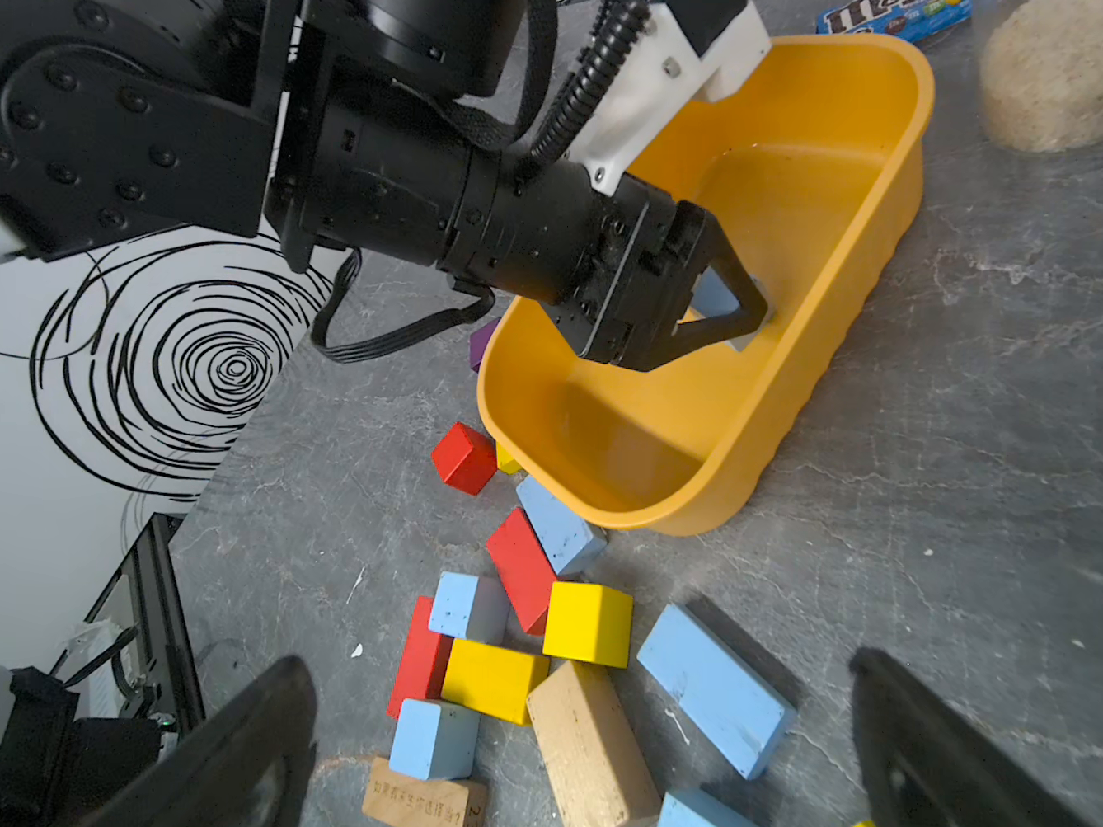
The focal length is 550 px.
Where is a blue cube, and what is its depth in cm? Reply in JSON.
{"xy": [742, 714], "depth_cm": 21.3}
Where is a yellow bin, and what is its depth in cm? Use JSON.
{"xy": [797, 157], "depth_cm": 32.8}
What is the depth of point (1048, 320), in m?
0.224
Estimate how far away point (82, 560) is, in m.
0.629
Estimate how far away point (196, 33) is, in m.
0.148
